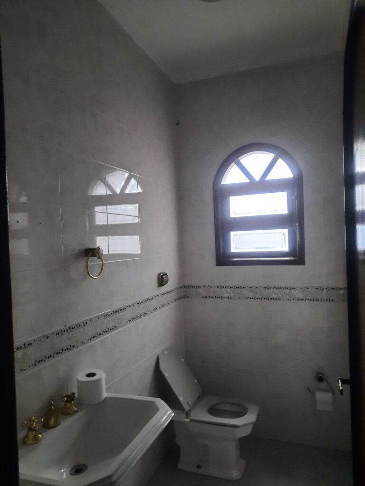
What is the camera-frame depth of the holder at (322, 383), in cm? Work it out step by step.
Edges: (307, 388), (333, 388)
Real size parallel to the image plane ≈ 18.2 cm
Size in the image = 333 - 307 = 26 px
Focal length ≈ 350 px
Depth = focal length * real size / size in the image = 350 * 18.2 / 26 = 245.0 cm
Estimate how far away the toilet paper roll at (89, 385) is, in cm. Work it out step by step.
Edges: (91, 369), (91, 405)
Real size parallel to the image plane ≈ 15.2 cm
Size in the image = 405 - 369 = 36 px
Depth = focal length * real size / size in the image = 350 * 15.2 / 36 = 147.8 cm
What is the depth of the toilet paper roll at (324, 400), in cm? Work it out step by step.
Edges: (324, 391), (324, 411)
Real size parallel to the image plane ≈ 13.4 cm
Size in the image = 411 - 391 = 20 px
Depth = focal length * real size / size in the image = 350 * 13.4 / 20 = 234.5 cm
